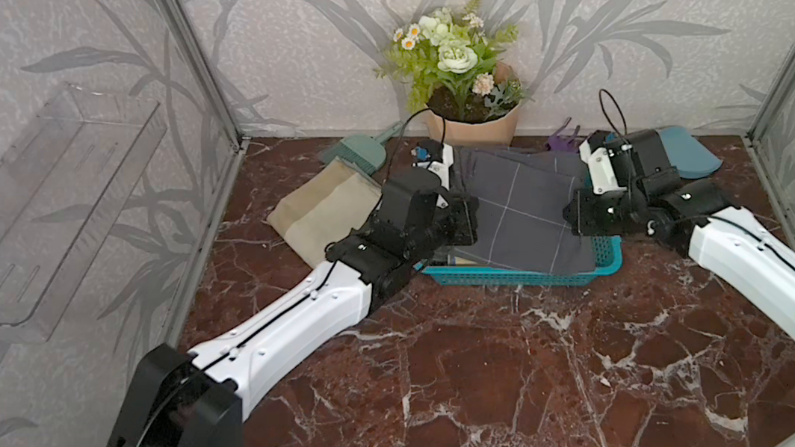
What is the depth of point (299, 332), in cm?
50.8
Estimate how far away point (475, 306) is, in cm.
97.0
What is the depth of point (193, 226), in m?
1.121
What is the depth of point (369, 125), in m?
1.268
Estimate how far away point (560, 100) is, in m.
1.218
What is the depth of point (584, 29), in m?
1.082
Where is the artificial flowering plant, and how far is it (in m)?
(447, 60), 0.913 m
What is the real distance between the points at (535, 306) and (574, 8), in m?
0.563
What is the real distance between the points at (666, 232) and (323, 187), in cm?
71.8
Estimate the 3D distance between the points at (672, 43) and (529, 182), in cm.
48.4
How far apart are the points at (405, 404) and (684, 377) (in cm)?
44.8
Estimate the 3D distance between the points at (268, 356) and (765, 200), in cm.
102.7
